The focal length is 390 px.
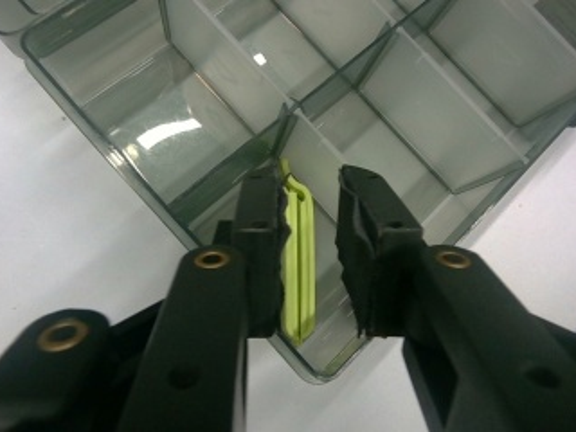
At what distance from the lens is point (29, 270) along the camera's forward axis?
0.134 m

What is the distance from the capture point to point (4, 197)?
0.137 meters

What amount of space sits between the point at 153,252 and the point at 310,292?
0.060 metres

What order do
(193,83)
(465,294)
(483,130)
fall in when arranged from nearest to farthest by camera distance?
(465,294)
(483,130)
(193,83)

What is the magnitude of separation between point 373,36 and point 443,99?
0.034 meters

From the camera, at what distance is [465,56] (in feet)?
0.581

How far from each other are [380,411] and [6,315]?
13.7 centimetres

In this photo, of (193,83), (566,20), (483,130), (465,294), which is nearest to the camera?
(465,294)

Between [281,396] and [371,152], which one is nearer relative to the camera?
[281,396]

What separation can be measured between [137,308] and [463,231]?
114 mm

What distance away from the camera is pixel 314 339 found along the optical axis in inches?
5.79

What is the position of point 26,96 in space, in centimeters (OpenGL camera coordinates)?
(-9.9, 4.5, -14.6)

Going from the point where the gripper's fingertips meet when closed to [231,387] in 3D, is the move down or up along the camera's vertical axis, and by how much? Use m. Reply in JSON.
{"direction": "down", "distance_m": 0.019}

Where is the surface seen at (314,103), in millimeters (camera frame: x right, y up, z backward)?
(9, 38, -132)

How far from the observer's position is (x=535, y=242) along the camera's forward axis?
0.173 meters

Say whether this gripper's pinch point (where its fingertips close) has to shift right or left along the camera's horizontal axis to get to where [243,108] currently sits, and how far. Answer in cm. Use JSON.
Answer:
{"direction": "left", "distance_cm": 2.5}

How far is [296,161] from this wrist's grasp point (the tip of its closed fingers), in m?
0.039

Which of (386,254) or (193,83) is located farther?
(193,83)

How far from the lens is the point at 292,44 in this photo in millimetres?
170

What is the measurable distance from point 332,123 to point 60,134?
0.106 m

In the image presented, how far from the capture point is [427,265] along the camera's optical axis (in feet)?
0.228

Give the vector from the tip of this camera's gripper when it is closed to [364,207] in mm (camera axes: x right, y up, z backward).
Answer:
(8, 4, 29)

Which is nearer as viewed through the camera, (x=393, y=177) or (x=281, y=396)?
(x=281, y=396)

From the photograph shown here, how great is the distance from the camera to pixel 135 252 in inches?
5.58

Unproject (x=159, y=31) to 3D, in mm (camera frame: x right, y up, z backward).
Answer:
(-52, 75, -157)

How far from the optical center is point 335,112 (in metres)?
0.167
